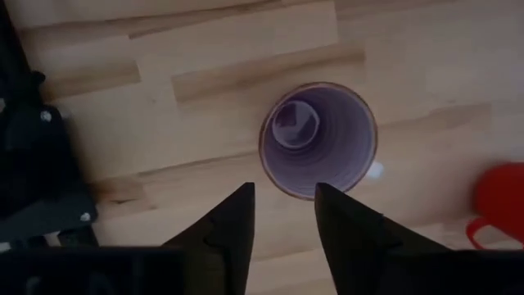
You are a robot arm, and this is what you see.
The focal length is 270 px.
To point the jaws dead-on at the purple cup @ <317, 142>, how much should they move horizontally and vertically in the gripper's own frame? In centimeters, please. right by 4.5 / down by 3.1
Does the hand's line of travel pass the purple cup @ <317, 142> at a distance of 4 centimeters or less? No
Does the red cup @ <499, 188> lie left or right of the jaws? right
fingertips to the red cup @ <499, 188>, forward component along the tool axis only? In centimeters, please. 15.9
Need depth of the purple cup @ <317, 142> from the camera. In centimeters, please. 27.4
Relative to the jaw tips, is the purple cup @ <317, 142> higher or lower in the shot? Higher
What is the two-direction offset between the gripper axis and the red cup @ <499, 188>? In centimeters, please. right by 24.7 / down by 8.2
